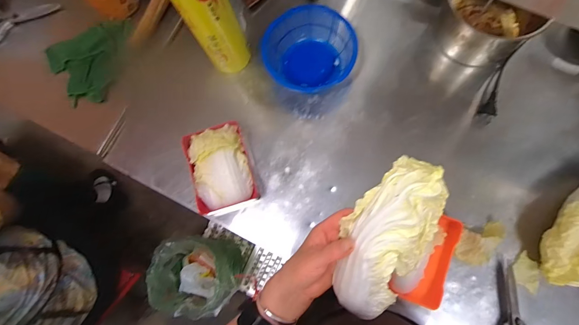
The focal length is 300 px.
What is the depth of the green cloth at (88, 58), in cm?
63.5
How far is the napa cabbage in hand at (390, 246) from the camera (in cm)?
34.2
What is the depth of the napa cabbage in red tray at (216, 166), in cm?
58.7
